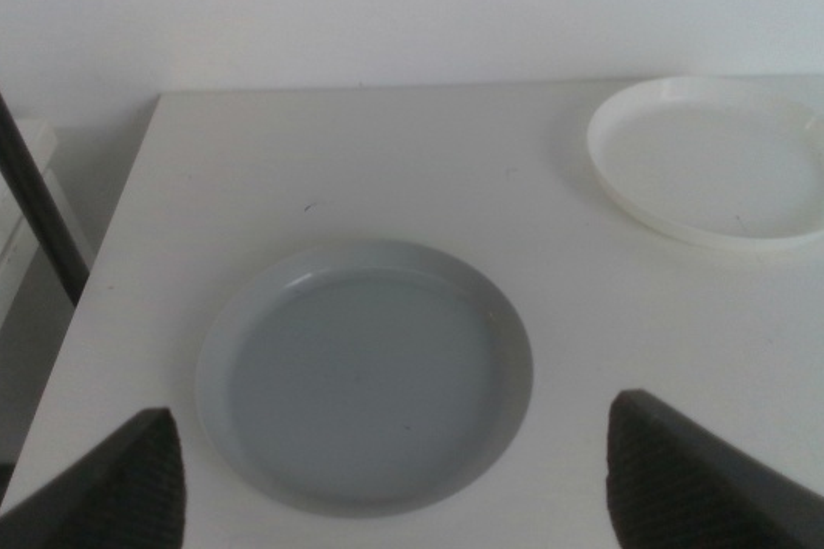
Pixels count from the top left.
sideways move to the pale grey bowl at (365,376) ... 1.1cm left.
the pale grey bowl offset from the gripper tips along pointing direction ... 26.1cm.
